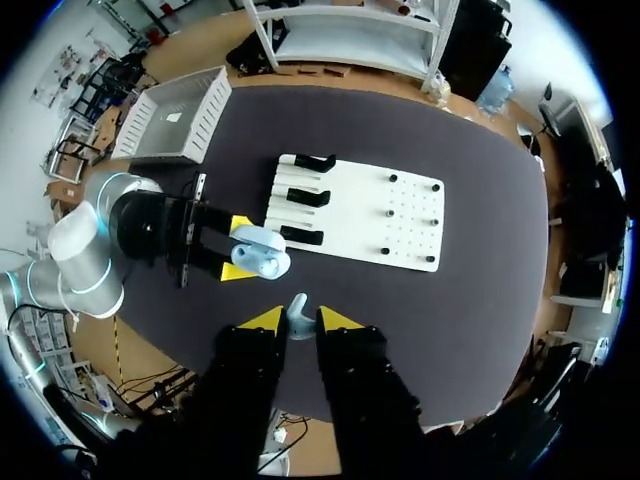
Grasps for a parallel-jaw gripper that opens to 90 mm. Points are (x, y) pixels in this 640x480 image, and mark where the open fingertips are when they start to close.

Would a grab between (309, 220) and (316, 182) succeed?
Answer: Yes

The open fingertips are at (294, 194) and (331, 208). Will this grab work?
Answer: No

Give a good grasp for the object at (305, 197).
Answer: [[307, 213], [311, 188]]

